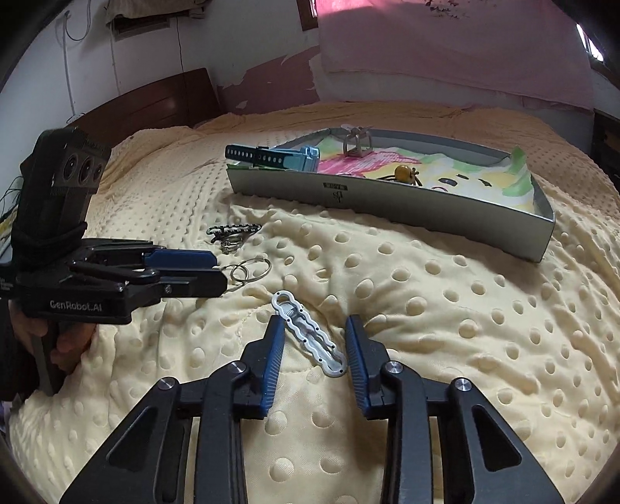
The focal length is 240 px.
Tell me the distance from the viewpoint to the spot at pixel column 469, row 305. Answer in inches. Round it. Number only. 4
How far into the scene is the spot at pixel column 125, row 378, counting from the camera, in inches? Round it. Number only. 4
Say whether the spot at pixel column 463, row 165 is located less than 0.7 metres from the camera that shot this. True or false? true
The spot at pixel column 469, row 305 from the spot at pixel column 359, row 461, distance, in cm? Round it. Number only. 9
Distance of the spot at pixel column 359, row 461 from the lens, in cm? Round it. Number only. 7
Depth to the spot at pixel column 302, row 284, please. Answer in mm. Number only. 141
